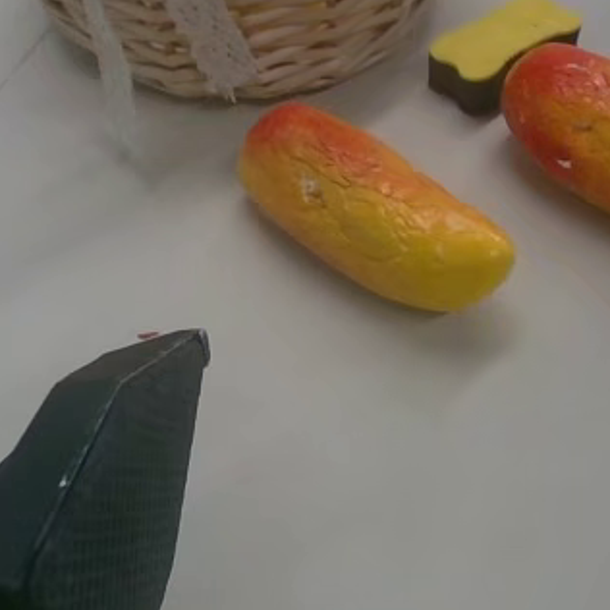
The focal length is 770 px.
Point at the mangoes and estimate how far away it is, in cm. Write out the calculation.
Pixel: (371, 207)
Opposite edges: (333, 267), (408, 162)
Apparent size = √((408 − 333)² + (267 − 162)²) = 129 px
Physical size ≈ 4.2 cm
Distance = focal length × physical size / apparent size = 770 × 4.2 / 129 = 25.1 cm
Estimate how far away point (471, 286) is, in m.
0.232
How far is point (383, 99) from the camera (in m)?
0.335
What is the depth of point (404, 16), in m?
0.329
